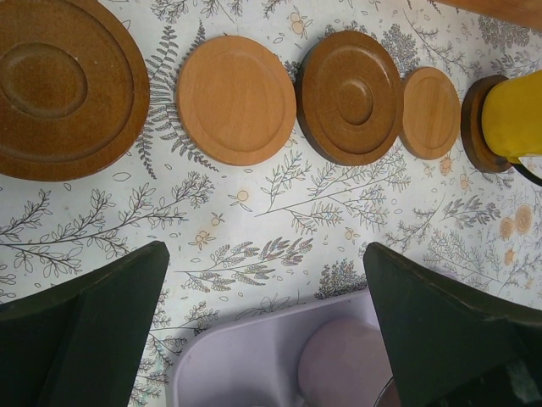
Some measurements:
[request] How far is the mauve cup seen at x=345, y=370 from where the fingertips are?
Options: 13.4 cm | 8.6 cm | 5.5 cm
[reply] 13.4 cm
